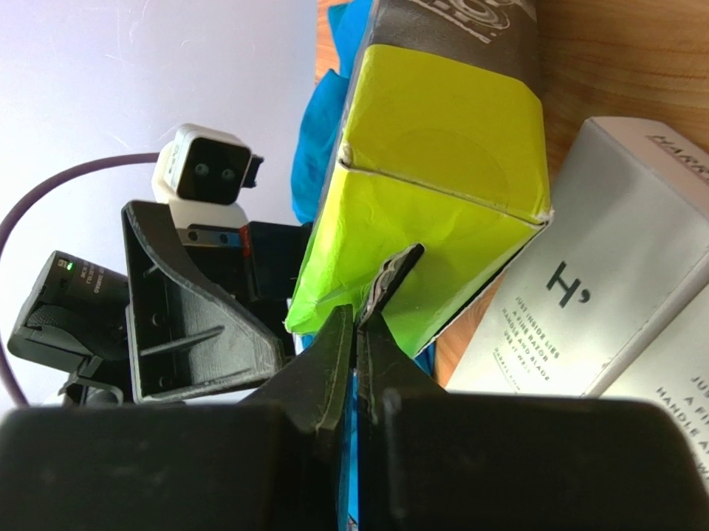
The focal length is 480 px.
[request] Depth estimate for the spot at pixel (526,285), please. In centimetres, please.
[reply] 17.4 centimetres or so.
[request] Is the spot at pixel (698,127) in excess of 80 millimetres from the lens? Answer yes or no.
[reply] yes
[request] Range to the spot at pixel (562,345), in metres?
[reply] 0.158 metres or so.
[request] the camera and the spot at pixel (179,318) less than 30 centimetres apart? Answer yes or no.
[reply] yes
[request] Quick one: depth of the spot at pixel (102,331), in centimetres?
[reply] Roughly 29.3 centimetres from the viewpoint.
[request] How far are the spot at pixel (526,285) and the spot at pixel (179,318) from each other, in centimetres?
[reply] It comes to 15.6 centimetres.
